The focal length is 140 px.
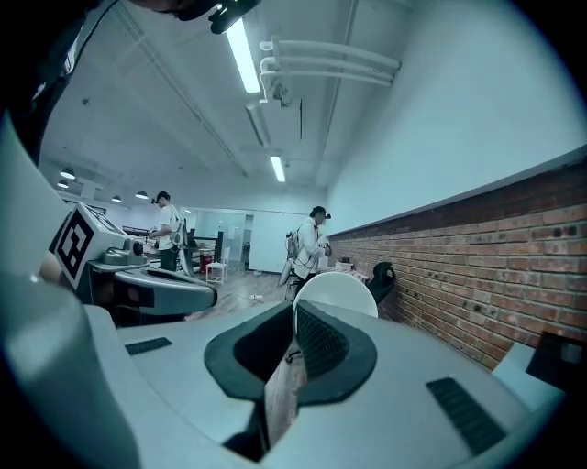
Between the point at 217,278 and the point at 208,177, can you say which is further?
the point at 208,177

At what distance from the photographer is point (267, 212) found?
464.5cm

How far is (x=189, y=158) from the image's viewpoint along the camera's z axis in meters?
3.415

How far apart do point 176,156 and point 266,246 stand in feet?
13.660

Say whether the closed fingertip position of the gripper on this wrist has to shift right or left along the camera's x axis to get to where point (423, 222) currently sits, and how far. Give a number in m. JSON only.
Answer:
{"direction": "right", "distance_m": 0.989}

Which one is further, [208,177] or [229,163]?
[208,177]

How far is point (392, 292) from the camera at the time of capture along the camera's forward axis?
1.127 m

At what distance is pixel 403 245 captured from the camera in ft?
3.533

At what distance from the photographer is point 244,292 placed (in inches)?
104.23

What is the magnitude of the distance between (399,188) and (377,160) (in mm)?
564

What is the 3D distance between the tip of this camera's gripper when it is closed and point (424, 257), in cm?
119.9

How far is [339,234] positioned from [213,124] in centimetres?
374.0

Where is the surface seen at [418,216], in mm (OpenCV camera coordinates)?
(992, -138, 900)

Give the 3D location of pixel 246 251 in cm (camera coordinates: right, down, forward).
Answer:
(-181.2, 65.1, 488.9)

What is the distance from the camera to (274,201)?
4608 mm

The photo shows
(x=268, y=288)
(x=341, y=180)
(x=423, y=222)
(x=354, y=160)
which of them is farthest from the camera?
(x=268, y=288)

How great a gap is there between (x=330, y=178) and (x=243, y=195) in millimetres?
2995

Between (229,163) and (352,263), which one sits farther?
(229,163)

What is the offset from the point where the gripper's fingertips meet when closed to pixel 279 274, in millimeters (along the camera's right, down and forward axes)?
(-543, 1307, 4396)

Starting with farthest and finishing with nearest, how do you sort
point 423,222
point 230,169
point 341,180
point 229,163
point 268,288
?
point 230,169 → point 229,163 → point 268,288 → point 341,180 → point 423,222

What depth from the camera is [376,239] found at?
1574mm

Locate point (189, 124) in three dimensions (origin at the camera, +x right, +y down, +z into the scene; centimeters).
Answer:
(-226.2, -233.7, 204.5)

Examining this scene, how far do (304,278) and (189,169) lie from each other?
570.6cm

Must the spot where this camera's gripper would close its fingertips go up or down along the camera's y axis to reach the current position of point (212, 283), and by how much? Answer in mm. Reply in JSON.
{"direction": "down", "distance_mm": 1096}

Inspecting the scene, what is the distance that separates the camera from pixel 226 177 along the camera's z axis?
15.267 feet

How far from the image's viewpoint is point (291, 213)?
4.560 m

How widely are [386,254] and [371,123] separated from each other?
162.9 centimetres
